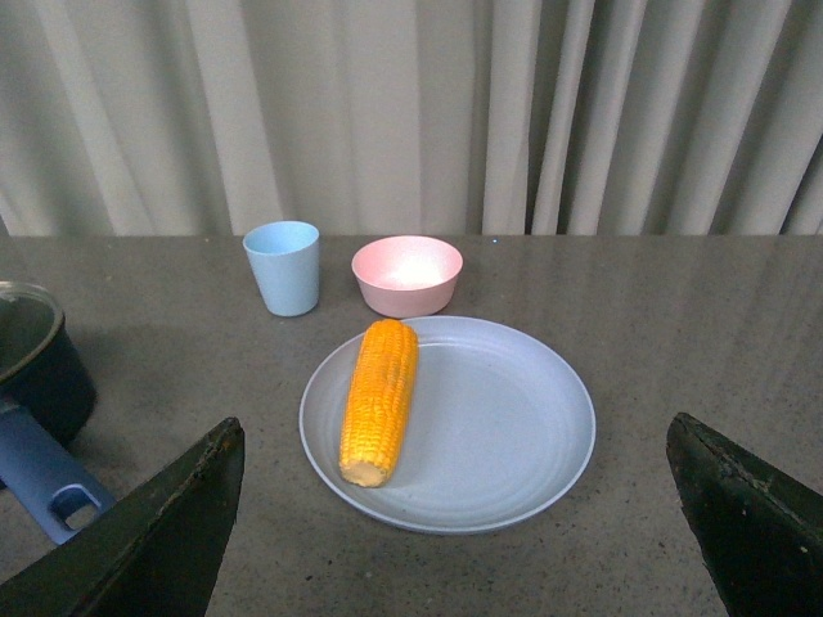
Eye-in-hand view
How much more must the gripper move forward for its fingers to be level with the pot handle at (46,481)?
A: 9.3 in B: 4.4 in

B

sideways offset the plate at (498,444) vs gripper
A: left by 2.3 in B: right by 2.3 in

B

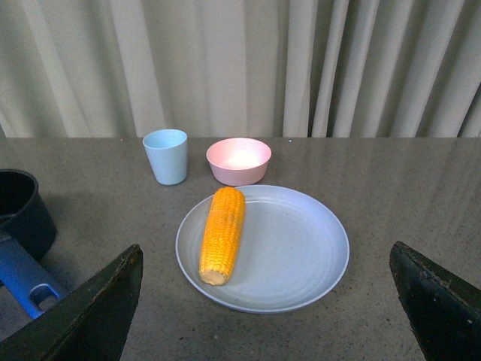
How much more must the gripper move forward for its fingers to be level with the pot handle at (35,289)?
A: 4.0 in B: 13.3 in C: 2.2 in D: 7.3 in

A

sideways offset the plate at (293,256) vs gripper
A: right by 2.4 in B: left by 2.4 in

A

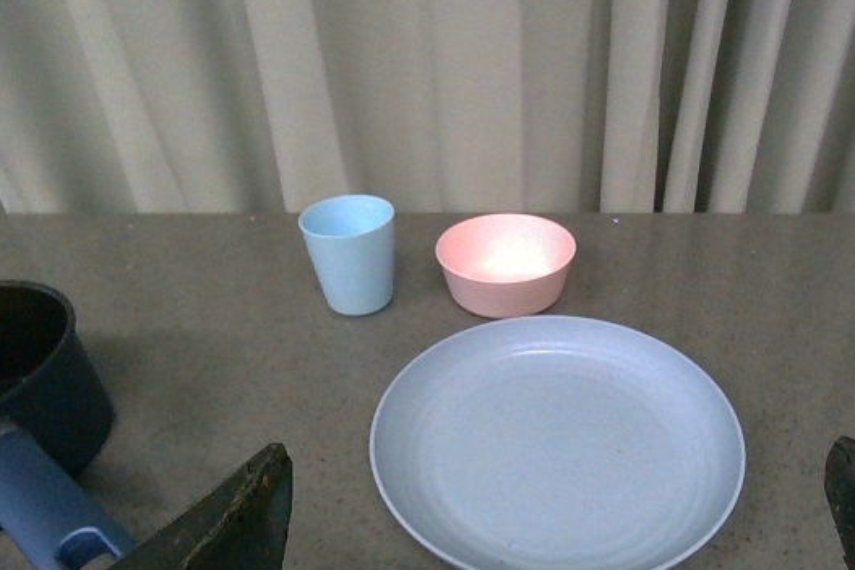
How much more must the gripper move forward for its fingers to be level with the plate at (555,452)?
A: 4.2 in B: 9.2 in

B

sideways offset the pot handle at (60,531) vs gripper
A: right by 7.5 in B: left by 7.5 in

B

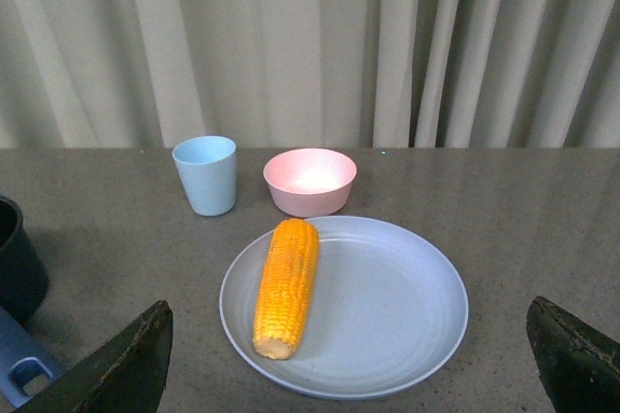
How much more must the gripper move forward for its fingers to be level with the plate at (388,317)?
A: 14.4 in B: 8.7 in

B

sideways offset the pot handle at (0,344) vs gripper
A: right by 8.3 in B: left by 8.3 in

B

